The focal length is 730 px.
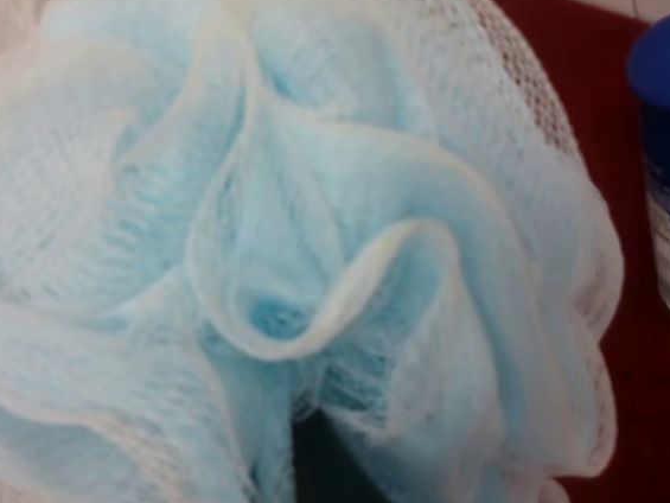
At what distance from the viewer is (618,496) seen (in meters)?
0.334

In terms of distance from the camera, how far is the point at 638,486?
1.092ft

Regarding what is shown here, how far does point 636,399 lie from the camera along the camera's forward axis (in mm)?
354

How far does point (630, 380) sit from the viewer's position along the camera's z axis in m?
0.360

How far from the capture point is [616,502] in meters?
0.333
